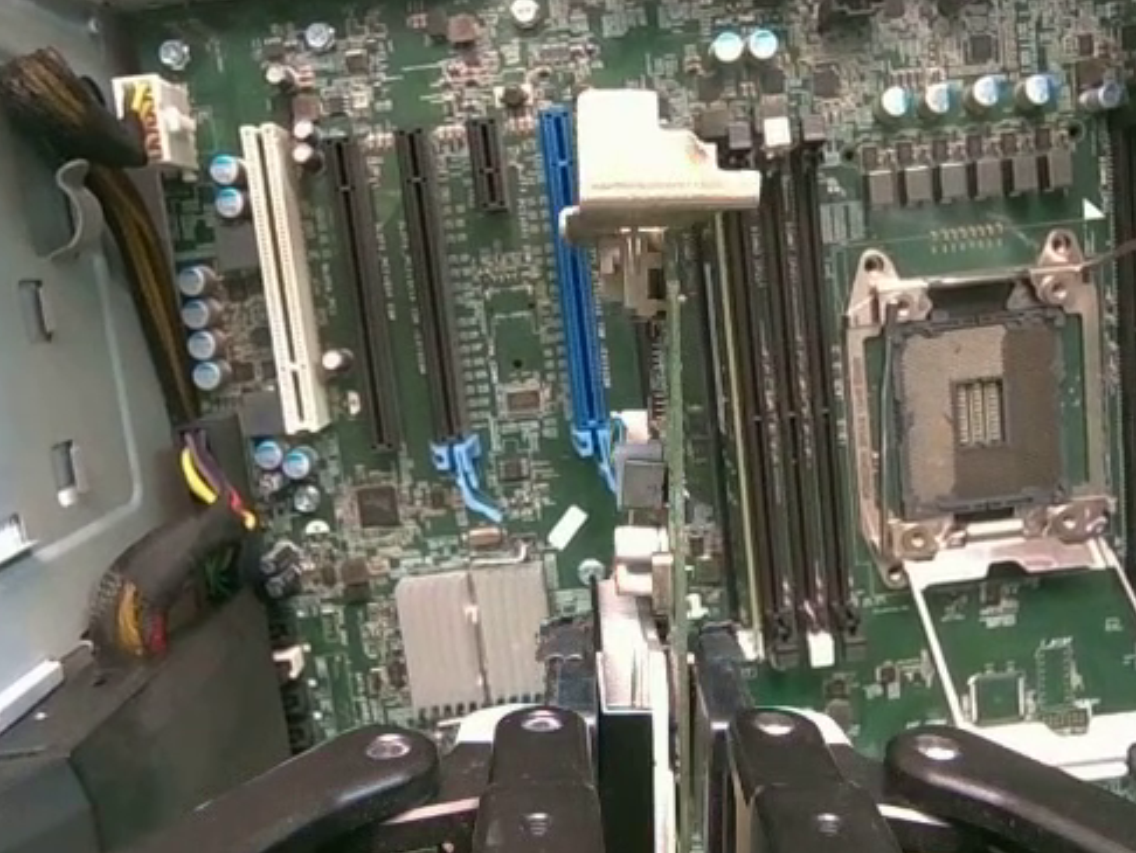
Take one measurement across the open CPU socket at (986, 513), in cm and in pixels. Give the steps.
Real size: about 7.5 cm
Endpoints: (868, 539), (1108, 487)
Size in pixels = sqrt((1108 - 868)^2 + (539 - 487)^2) = 246 px
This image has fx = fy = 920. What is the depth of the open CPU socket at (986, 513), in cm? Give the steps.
Depth = focal length * real size / size in pixels = 920 * 7.5 / 246 = 28.0 cm
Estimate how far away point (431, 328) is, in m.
0.266
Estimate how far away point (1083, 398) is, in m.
0.275
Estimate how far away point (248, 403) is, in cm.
26.9
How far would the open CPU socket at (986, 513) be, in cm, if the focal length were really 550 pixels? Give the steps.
Depth = focal length * real size / size in pixels = 550 * 7.5 / 246 = 16.8 cm
